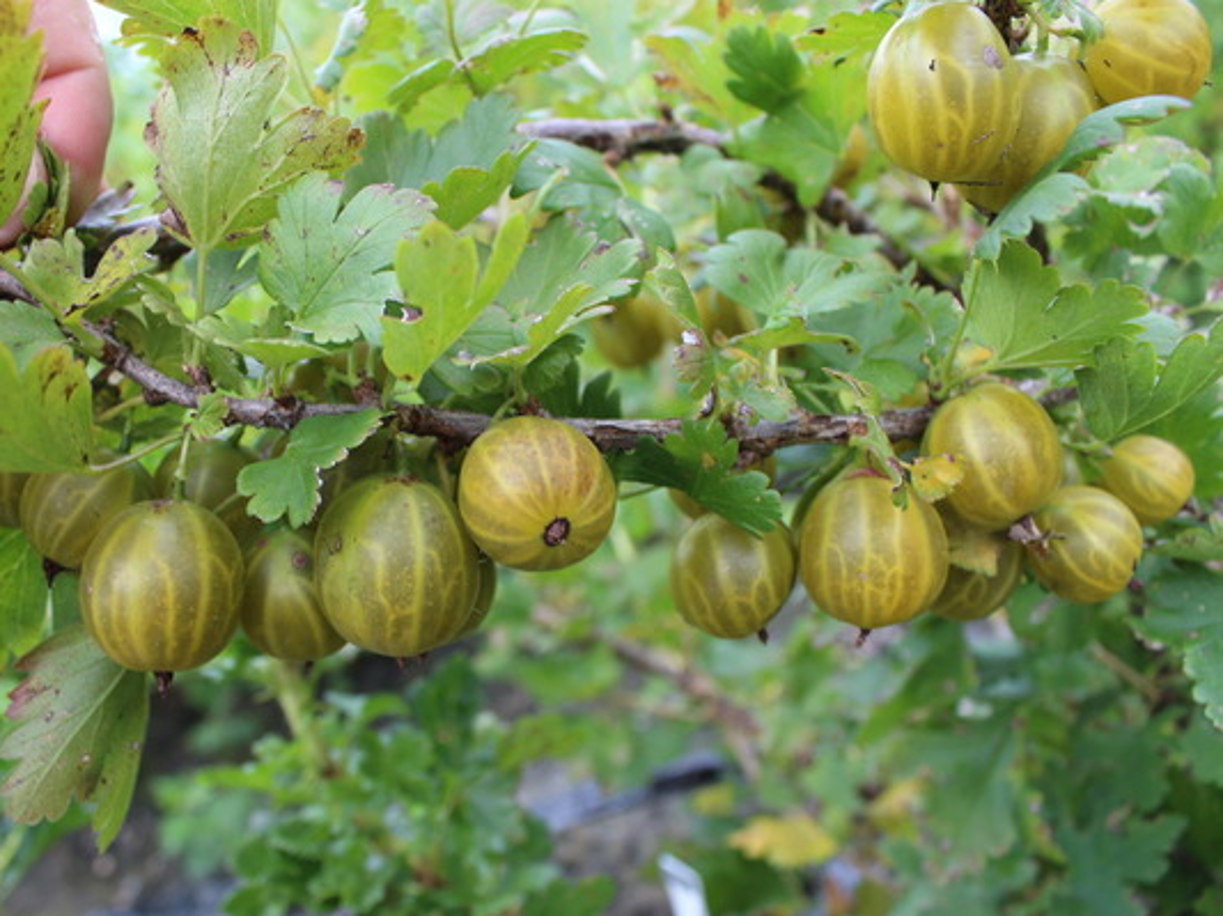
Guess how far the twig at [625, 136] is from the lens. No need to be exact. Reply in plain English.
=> From where the picture was taken, the twig at [625, 136] is about 27 centimeters away.
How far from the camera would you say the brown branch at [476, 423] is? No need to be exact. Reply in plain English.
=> The camera's distance to the brown branch at [476, 423] comes out to 21 centimeters.
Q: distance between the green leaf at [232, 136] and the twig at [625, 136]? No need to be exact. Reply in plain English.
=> The distance of the green leaf at [232, 136] from the twig at [625, 136] is about 9 centimeters.
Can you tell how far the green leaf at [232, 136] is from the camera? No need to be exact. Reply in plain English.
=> The green leaf at [232, 136] lies at roughly 20 centimeters from the camera.
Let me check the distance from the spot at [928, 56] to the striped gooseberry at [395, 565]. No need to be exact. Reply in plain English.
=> distance from the spot at [928, 56] to the striped gooseberry at [395, 565] is roughly 9 centimeters
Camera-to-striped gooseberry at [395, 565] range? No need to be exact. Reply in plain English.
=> Measured from the camera, the striped gooseberry at [395, 565] is 19 centimeters away.
